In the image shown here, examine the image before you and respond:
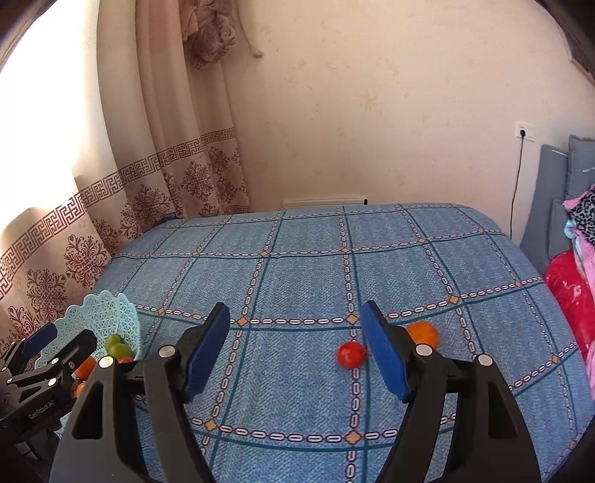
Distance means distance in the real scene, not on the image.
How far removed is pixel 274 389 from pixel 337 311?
111 millimetres

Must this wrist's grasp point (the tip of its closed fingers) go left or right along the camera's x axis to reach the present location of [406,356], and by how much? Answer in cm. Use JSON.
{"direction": "right", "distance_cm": 3.9}

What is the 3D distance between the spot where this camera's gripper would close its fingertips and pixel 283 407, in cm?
11.4

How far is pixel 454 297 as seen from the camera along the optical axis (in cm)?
21.8

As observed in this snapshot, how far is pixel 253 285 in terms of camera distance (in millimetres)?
301

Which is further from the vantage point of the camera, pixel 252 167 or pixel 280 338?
pixel 252 167

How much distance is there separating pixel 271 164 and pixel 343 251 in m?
0.816

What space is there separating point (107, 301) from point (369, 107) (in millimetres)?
1059

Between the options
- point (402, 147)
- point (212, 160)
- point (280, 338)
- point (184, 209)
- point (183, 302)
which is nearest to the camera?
point (280, 338)

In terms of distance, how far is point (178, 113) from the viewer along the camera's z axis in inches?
22.49

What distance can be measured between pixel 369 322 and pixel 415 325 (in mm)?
119

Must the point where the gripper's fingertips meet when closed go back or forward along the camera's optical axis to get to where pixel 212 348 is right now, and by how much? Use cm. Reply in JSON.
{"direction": "back", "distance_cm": 4.2}

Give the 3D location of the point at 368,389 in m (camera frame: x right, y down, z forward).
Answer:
(0.065, 0.129, 0.167)

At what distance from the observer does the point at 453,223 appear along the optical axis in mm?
345

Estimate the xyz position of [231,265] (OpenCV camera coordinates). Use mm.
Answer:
(-98, 30, 339)

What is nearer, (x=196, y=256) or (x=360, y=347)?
(x=360, y=347)

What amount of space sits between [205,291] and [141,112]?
52.1 cm

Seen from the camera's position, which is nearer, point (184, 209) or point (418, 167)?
point (184, 209)

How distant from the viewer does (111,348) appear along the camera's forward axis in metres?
0.179

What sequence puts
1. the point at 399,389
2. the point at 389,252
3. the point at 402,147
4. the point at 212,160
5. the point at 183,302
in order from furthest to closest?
the point at 212,160 > the point at 402,147 > the point at 389,252 > the point at 183,302 > the point at 399,389

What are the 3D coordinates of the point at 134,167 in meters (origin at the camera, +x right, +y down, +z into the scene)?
(-0.445, -0.215, 0.490)

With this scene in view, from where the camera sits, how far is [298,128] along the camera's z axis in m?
0.920

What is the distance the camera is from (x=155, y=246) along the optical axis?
1.383 ft

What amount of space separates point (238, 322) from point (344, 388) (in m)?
0.141

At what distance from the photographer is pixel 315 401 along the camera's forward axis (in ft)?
0.549

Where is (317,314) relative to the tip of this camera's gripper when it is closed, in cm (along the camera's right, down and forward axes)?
(2.3, 4.2, 12.0)

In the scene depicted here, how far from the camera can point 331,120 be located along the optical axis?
878 mm
